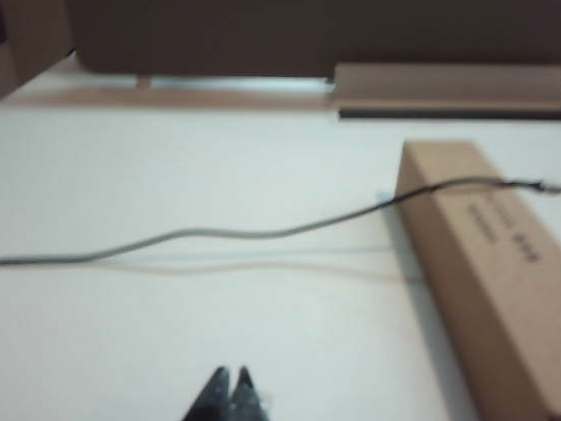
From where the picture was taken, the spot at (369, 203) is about 46.5 cm away.
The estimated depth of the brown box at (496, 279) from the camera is 26.9 cm.
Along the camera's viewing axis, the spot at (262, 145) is 58.4 cm out.
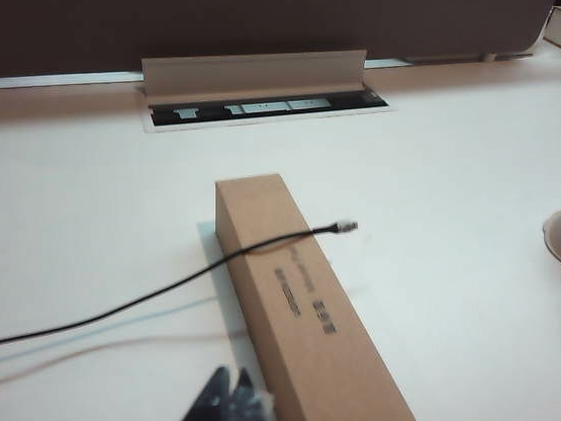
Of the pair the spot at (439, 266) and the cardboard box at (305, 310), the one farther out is the spot at (439, 266).
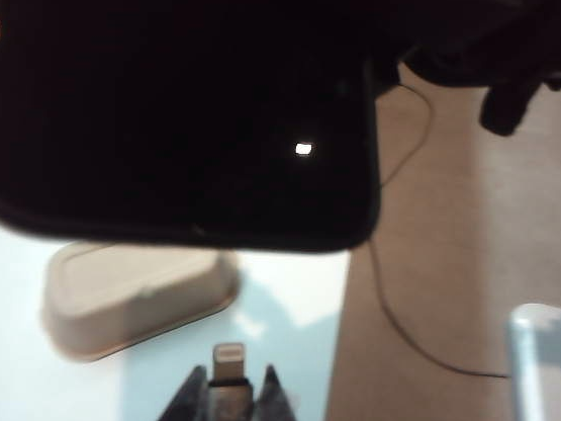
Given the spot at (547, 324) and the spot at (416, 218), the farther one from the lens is the spot at (416, 218).
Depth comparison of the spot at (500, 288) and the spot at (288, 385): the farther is the spot at (500, 288).
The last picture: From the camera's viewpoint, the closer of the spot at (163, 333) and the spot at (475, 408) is the spot at (163, 333).
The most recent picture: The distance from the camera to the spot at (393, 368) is 120.6 cm.
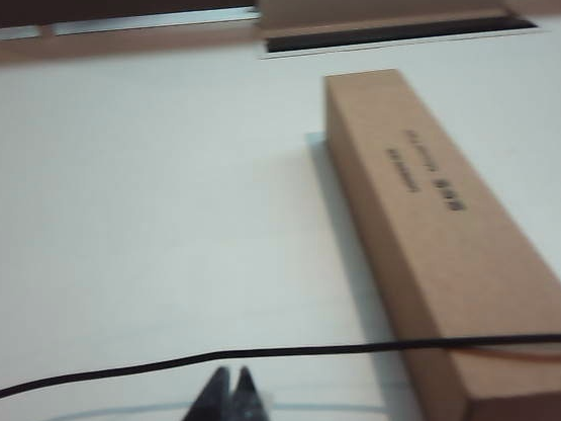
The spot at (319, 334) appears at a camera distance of 27.4 cm.
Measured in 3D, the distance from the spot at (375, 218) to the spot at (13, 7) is 63.3 cm.
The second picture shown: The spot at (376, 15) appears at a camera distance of 77.1 cm.
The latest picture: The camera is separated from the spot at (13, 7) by 63.8 cm.
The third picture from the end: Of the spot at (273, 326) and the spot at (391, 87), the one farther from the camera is the spot at (391, 87).
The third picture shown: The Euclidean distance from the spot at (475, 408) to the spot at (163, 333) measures 100.5 cm.
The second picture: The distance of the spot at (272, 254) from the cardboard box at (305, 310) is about 5.8 cm.
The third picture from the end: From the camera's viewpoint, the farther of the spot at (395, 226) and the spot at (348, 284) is the spot at (395, 226).
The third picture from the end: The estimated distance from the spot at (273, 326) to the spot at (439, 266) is 23.1 cm.
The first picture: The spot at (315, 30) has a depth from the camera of 71.0 cm.
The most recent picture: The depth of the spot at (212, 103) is 50.1 cm.
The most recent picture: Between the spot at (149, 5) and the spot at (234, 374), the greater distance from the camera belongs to the spot at (149, 5).
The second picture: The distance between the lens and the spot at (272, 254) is 37.1 cm.
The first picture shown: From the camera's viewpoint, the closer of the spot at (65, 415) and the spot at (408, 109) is the spot at (65, 415).
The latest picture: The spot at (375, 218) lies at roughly 27.8 cm from the camera.
